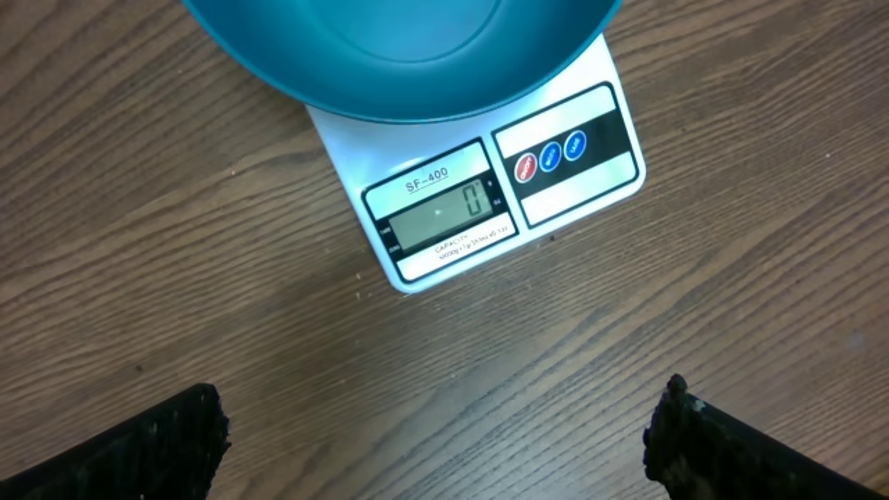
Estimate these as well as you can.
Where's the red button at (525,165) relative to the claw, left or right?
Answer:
right
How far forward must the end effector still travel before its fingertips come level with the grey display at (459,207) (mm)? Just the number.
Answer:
150
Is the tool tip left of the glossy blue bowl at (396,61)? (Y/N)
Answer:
N
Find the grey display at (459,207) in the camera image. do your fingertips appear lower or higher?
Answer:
lower
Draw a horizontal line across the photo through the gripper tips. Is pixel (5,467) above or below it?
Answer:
below
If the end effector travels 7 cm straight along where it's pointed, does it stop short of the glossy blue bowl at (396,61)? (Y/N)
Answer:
Y
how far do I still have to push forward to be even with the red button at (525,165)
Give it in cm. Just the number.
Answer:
16.0
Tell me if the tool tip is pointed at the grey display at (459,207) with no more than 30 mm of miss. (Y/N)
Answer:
Y
